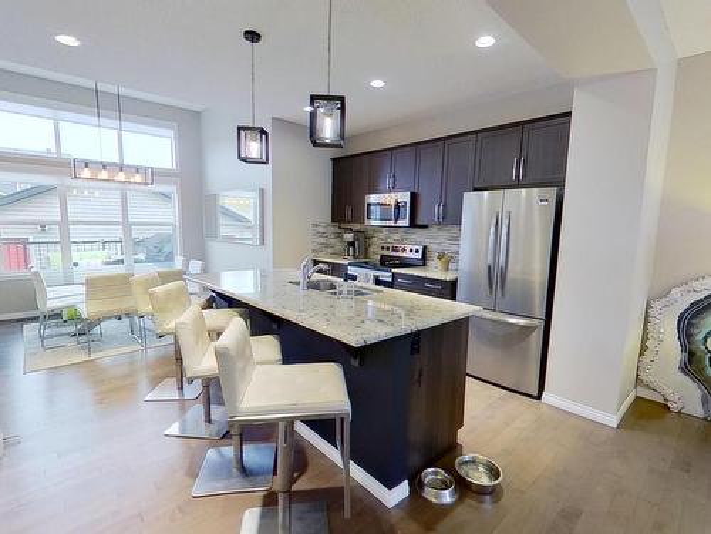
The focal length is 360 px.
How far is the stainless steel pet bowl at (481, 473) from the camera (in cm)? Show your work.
Opposite edges: (455, 472), (502, 472)
True size ≈ 27.1 cm
Size in pixels = 502 - 455 = 47 px
Depth = focal length · true size / size in pixels = 360 · 27.1 / 47 = 207.6 cm
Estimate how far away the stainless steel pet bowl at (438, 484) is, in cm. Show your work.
Opposite edges: (418, 486), (456, 486)
True size ≈ 21.2 cm
Size in pixels = 456 - 418 = 38 px
Depth = focal length · true size / size in pixels = 360 · 21.2 / 38 = 200.8 cm
